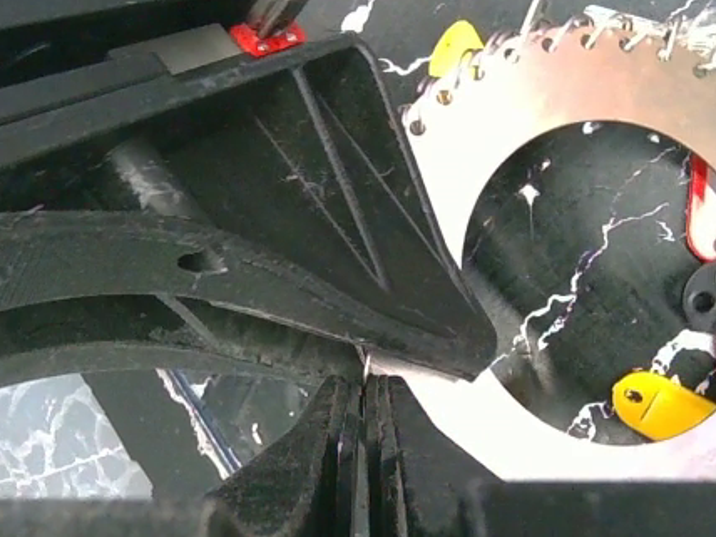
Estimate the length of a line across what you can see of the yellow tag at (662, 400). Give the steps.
Actual size ≈ 2.0 cm
Edges: (644, 435), (674, 381)
Size in the image = √((674 − 644)² + (435 − 381)²) = 62 px
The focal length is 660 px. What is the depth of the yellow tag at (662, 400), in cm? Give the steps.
Distance = focal length × actual size ÷ size in the image = 660 × 2.0 ÷ 62 = 21.3 cm
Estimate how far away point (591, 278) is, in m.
0.220
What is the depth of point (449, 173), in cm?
19.1
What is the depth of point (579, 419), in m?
0.226
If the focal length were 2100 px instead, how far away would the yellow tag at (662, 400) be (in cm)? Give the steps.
Distance = focal length × actual size ÷ size in the image = 2100 × 2.0 ÷ 62 = 67.7 cm
